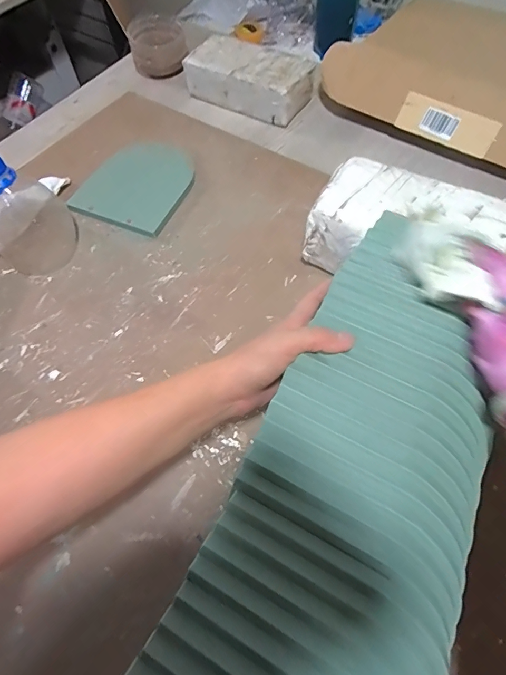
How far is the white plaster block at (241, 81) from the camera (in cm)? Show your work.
Endpoints: (183, 61), (311, 96)
Actual size ≈ 22.6 cm
Size in pixels = sqrt((311 - 183)^2 + (96 - 61)^2) = 133 px
Focal length ≈ 390 px
Distance from the camera = focal length * actual size / size in pixels = 390 * 22.6 / 133 = 66.3 cm
